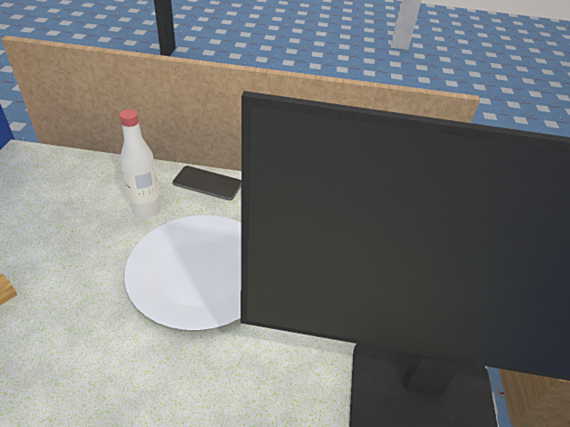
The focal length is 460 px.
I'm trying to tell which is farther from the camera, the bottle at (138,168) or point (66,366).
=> bottle at (138,168)
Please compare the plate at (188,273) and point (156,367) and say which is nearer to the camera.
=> point (156,367)
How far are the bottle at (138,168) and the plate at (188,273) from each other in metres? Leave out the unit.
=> 0.219
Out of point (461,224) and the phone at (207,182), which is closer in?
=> point (461,224)
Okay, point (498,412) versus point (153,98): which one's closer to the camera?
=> point (153,98)
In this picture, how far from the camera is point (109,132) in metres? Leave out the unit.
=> 1.203
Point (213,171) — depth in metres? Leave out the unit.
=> 1.077
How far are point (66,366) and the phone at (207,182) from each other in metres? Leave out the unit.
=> 0.474
